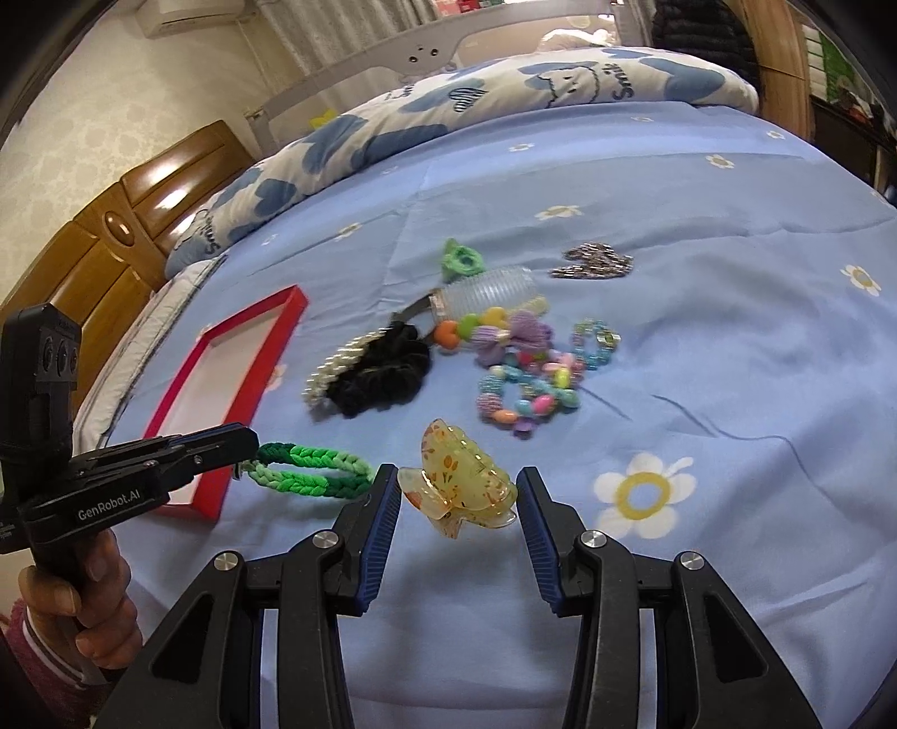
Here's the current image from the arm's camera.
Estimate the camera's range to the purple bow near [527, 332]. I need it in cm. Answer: about 19 centimeters
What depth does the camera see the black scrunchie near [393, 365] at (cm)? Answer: about 23 centimeters
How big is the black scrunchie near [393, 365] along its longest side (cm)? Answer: about 7 centimeters
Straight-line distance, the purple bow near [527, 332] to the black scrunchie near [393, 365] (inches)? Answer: about 4 inches
